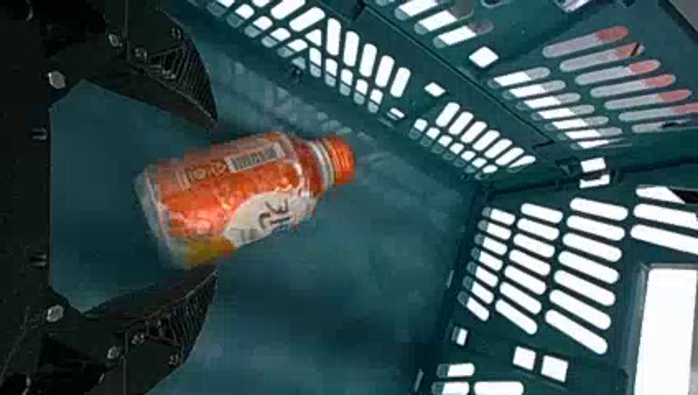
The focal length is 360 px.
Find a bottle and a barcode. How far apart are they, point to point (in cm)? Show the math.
Bottle: pixel (231, 195), depth ≈ 19.7 cm
Barcode: pixel (241, 163), depth ≈ 20.6 cm
Difference across the image ≈ 1.8 cm
Depth difference = 20.6 − 19.7 = 0.9 cm
Straight-line distance = √(difference across the image² + depth difference²) = √(1.8² + 0.9²) = 2.0 cm
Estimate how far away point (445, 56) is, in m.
0.211
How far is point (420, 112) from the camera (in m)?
0.273
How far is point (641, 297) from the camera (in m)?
0.195
